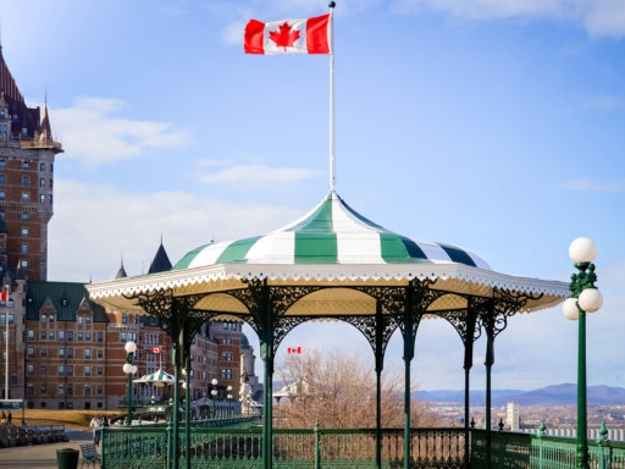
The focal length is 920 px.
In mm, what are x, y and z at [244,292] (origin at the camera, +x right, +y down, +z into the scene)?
(-1311, 1127, 17903)

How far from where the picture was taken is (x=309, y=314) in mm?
22675

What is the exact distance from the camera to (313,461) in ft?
66.3

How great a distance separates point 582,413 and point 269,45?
10465 mm

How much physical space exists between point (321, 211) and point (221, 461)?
6417mm

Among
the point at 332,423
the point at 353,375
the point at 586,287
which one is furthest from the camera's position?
the point at 353,375

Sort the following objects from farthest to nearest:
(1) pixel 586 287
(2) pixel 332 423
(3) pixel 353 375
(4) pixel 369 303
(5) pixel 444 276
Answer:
(3) pixel 353 375, (2) pixel 332 423, (4) pixel 369 303, (5) pixel 444 276, (1) pixel 586 287

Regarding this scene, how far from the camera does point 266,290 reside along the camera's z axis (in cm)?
1584

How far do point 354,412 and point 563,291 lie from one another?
944 inches

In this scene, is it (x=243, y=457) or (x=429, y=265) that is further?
(x=243, y=457)

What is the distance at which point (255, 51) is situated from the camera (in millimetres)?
18599

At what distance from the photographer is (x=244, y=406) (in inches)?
2390

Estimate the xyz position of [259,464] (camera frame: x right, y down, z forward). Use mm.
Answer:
(-1175, 5095, 20271)

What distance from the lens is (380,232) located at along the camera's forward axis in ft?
54.3

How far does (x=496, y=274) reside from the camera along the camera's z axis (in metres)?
15.5

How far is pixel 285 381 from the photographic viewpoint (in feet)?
179

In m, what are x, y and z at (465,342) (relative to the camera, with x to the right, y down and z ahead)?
(3.08, 2.18, 18.46)

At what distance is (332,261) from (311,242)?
0.66m

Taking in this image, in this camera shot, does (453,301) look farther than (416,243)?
Yes

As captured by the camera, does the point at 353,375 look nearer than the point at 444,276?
No

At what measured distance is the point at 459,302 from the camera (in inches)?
823

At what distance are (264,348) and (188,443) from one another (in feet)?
11.4

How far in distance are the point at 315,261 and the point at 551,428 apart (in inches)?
1676
